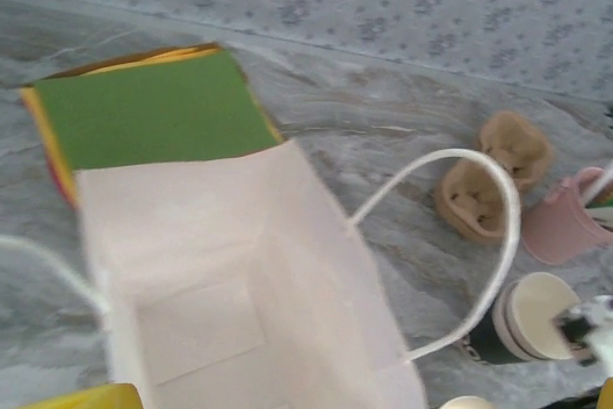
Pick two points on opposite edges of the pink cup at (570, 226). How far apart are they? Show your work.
Real size ≈ 9.5 cm
Endpoints: (555, 188), (582, 253)
Size in the image = √((582 − 555)² + (253 − 188)²) = 70 px
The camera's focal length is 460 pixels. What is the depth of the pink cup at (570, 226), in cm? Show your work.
Depth = focal length × real size / size in the image = 460 × 9.5 / 70 = 62.4 cm
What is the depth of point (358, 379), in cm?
29.5
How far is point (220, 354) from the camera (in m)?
0.447
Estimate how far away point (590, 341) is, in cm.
31.3
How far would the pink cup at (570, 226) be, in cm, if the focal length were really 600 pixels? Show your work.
Depth = focal length × real size / size in the image = 600 × 9.5 / 70 = 81.4 cm
